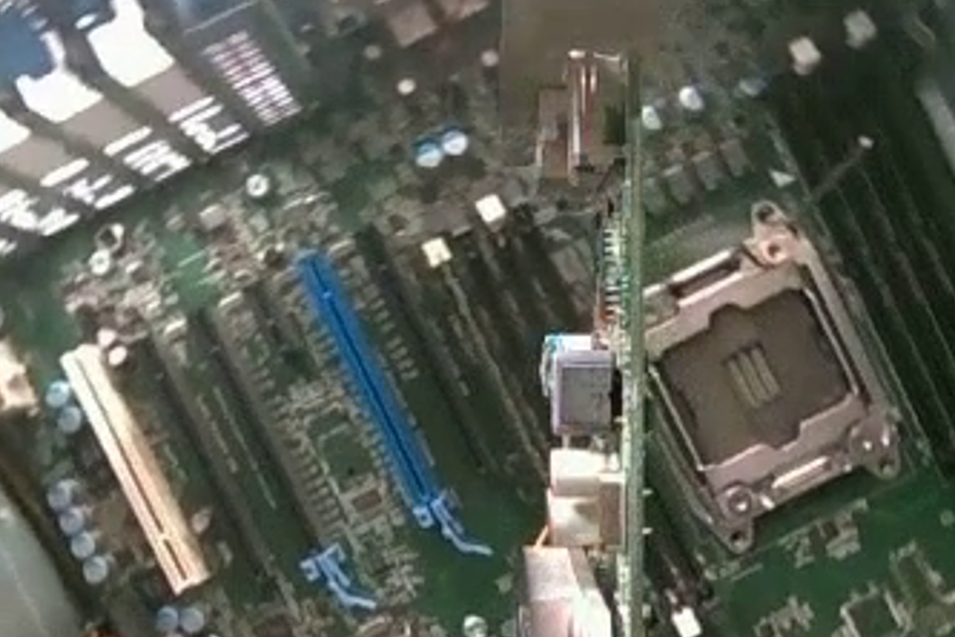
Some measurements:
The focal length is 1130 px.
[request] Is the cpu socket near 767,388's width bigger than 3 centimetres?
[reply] yes
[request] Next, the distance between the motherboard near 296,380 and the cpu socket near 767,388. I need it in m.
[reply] Best guess: 0.157 metres.
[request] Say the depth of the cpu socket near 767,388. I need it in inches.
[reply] It's 14.9 inches away.
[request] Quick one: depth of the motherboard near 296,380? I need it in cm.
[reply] 37.8 centimetres.
